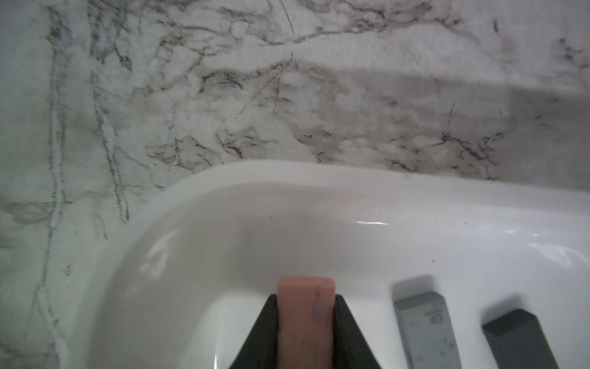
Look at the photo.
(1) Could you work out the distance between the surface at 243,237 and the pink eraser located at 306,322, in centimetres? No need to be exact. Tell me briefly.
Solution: Approximately 5 centimetres.
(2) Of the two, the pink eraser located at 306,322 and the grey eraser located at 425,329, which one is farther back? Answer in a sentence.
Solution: It's the grey eraser.
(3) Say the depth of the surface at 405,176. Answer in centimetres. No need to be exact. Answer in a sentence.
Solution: It's roughly 10 centimetres from the lens.
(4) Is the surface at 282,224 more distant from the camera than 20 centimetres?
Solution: no
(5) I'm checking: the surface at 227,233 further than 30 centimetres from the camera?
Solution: no
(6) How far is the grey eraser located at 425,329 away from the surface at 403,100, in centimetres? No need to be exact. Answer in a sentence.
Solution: I get 11 centimetres.
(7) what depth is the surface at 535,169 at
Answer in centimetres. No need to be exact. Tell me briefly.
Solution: Close to 11 centimetres.
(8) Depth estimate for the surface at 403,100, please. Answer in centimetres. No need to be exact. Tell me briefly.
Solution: Somewhere near 11 centimetres.
